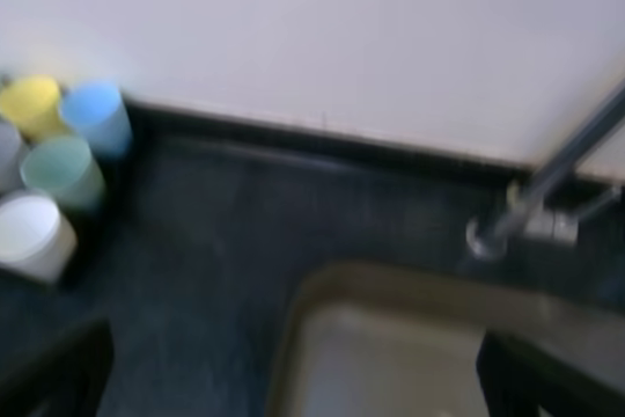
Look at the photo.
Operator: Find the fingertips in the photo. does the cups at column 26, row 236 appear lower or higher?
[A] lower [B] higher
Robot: B
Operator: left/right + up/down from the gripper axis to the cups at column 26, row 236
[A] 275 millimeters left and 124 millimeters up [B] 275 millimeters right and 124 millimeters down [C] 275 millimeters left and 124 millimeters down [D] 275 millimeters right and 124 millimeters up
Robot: C
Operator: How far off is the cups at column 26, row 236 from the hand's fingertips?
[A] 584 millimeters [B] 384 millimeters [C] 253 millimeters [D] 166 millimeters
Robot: B
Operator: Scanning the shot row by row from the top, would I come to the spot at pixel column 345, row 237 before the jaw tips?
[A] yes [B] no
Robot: A
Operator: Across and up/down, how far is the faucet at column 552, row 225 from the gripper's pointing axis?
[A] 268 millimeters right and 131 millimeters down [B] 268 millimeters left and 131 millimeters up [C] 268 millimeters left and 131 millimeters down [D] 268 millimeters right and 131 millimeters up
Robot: A
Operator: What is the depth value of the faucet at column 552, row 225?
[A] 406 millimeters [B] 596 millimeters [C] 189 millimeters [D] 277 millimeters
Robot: A
